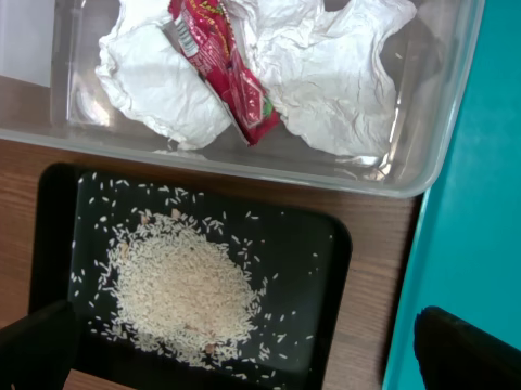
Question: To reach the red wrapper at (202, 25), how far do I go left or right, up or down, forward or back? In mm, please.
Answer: Left 35mm, up 71mm, forward 227mm

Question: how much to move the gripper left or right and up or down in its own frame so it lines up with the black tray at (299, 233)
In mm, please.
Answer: Right 43mm, down 90mm

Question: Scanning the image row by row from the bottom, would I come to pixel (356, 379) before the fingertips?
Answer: Yes

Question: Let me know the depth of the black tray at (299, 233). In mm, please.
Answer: 302mm

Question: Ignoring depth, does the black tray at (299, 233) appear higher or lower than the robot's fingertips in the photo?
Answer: Higher

